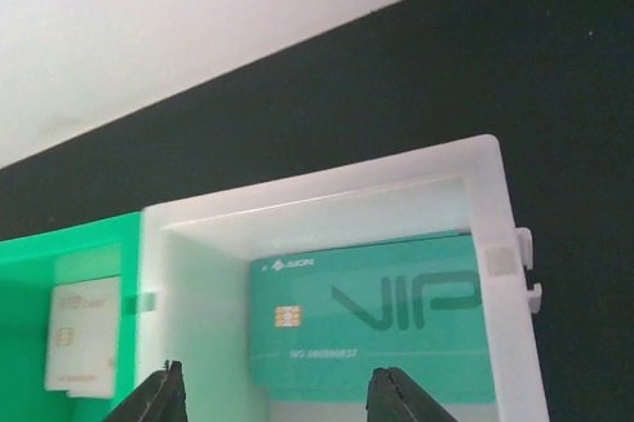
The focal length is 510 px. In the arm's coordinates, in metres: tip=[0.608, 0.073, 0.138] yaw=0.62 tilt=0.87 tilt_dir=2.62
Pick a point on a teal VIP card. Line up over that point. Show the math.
Teal VIP card: pixel (337, 314)
Where the gripper would land: (413, 388)
Gap right in the image ≈ -0.023 m
Gap up in the image ≈ 0.028 m
Image right, in the arm's axes = (cos(yaw), sin(yaw)) = (cos(0.62), sin(0.62)) = (0.814, 0.581)
Image up, in the arm's axes = (-sin(yaw), cos(yaw)) = (-0.581, 0.814)
Move = gap right × image right + gap up × image up = -0.023 × (0.814, 0.581) + 0.028 × (-0.581, 0.814) = (-0.035, 0.009) m
New position = tip + move = (0.608, 0.073) + (-0.035, 0.009) = (0.573, 0.082) m
Distance to move = √((-0.035)² + 0.009²) = 0.036 m
Lined up before moving (within 0.02 m)? 0.036 ≥ 0.02, so no
